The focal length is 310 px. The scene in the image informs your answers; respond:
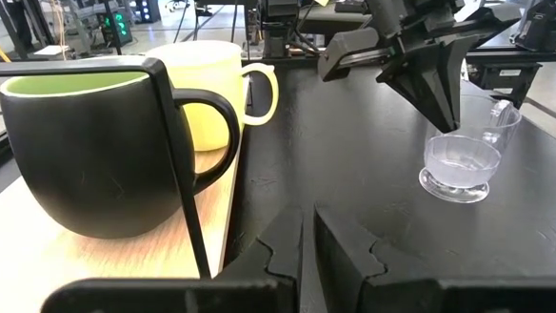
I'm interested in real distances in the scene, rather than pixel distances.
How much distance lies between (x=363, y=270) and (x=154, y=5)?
5186 mm

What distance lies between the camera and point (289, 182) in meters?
0.335

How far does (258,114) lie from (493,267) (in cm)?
35.7

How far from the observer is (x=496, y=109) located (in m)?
0.280

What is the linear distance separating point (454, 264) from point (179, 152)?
8.93 inches

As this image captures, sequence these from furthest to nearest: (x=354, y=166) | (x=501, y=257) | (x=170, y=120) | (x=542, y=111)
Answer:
(x=542, y=111) → (x=354, y=166) → (x=501, y=257) → (x=170, y=120)

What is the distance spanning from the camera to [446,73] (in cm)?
26.2

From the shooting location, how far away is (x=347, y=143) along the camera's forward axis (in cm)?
40.4

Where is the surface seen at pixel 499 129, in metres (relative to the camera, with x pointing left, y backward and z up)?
(-0.187, -0.257, 0.023)

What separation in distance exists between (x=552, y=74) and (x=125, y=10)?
4805mm

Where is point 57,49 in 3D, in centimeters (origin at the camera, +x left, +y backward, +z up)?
(258.2, -360.8, 125.4)

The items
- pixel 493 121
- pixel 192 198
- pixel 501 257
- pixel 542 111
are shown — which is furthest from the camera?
pixel 542 111

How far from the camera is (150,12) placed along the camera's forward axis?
4444 mm

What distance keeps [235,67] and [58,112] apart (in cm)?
16.1

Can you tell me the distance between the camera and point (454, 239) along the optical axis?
0.837ft

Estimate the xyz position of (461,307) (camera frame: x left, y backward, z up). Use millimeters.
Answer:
(-21, -35, -18)

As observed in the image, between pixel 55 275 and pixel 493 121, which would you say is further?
pixel 493 121

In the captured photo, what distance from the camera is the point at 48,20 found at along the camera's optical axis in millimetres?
3576

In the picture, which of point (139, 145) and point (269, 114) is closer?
point (139, 145)

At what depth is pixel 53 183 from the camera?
0.165 metres

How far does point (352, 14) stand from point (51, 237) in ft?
2.957

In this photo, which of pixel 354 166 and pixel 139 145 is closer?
pixel 139 145

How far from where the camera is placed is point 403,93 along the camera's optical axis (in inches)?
11.55
